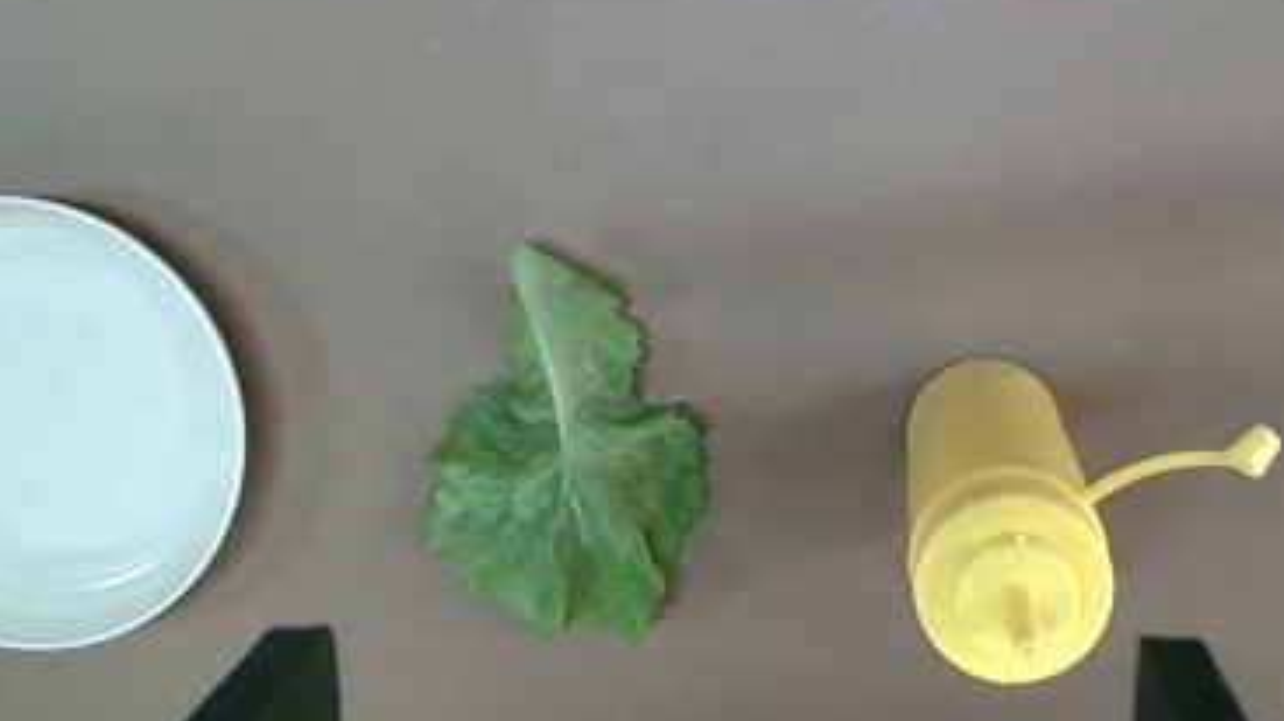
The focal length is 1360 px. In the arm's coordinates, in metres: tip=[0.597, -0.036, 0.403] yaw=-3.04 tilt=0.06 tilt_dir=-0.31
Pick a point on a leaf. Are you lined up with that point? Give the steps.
Leaf: pixel (572, 484)
Going straight down, the gripper lands at: (860, 230)
Gap right in the image ≈ -0.122 m
Gap up in the image ≈ -0.105 m
Image right, in the arm's axes = (cos(yaw), sin(yaw)) = (cos(-3.04), sin(-3.04)) = (-0.995, -0.101)
Image up, in the arm's axes = (-sin(yaw), cos(yaw)) = (0.101, -0.995)
Move = gap right × image right + gap up × image up = -0.122 × (-0.995, -0.101) + (-0.105) × (0.101, -0.995) = (0.111, 0.117) m
New position = tip + move = (0.597, -0.036) + (0.111, 0.117) = (0.708, 0.081) m
Length of the move = √(0.111² + 0.117²) = 0.161 m
Lined up (within 0.02 m)? 0.161 ≥ 0.02, so no
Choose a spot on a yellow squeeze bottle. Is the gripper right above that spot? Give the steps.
Yellow squeeze bottle: pixel (1009, 537)
Going straight down, the gripper lands at: (860, 230)
Gap right in the image ≈ 0.049 m
Gap up in the image ≈ -0.072 m
Image right, in the arm's axes = (cos(yaw), sin(yaw)) = (cos(-3.04), sin(-3.04)) = (-0.995, -0.101)
Image up, in the arm's axes = (-sin(yaw), cos(yaw)) = (0.101, -0.995)
Move = gap right × image right + gap up × image up = 0.049 × (-0.995, -0.101) + (-0.072) × (0.101, -0.995) = (-0.056, 0.067) m
New position = tip + move = (0.597, -0.036) + (-0.056, 0.067) = (0.541, 0.031) m
Length of the move = √((-0.056)² + 0.067²) = 0.087 m
Lined up (within 0.02 m)? 0.087 ≥ 0.02, so no
